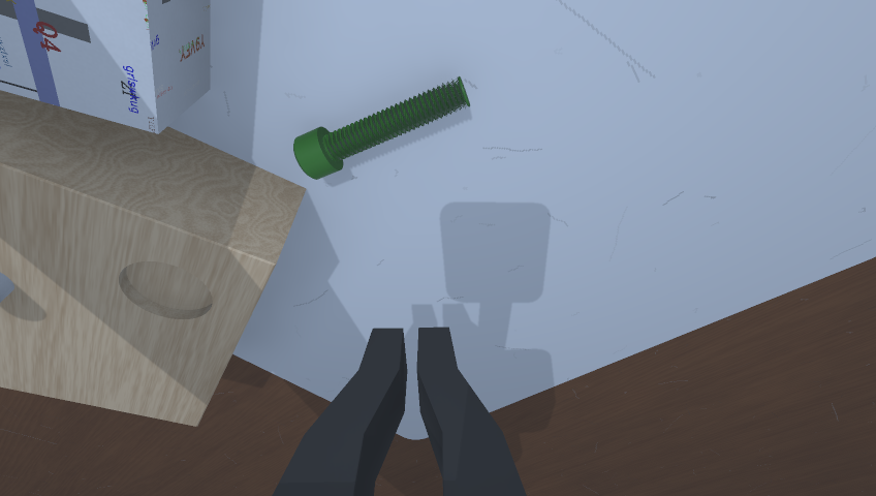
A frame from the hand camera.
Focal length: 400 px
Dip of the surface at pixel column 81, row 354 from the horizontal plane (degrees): 0
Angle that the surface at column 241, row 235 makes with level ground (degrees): 90
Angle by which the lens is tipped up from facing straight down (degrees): 41
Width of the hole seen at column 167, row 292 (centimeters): 2.7
